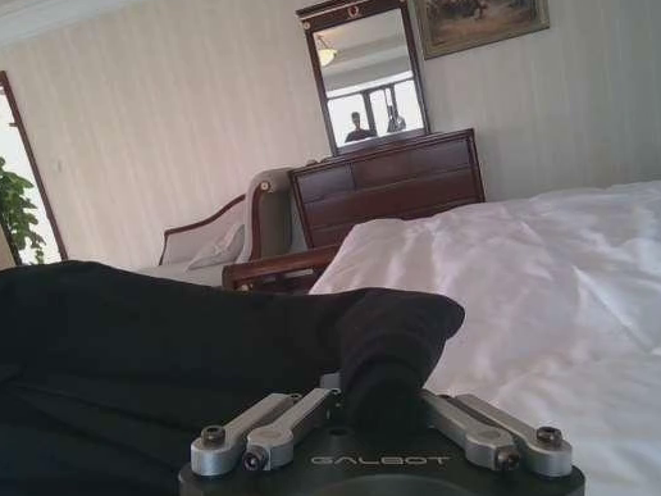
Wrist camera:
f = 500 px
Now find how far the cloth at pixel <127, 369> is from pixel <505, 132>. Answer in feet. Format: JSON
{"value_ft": 11.5}
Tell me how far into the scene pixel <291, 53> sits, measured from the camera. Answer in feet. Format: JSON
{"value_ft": 11.6}
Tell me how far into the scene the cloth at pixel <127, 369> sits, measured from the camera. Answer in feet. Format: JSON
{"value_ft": 0.9}
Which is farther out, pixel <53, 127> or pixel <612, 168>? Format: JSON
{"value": "pixel <53, 127>"}
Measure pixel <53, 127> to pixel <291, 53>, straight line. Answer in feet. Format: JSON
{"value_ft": 6.4}
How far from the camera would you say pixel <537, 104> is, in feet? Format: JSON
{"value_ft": 10.9}
